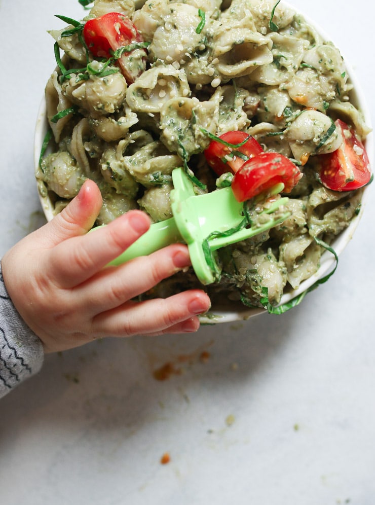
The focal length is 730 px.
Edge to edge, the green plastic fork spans 0.041 m.
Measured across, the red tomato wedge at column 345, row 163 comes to 0.019 m.
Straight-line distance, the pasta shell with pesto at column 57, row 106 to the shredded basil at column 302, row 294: 0.121 m.
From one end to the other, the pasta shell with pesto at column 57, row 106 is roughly 0.026 m.
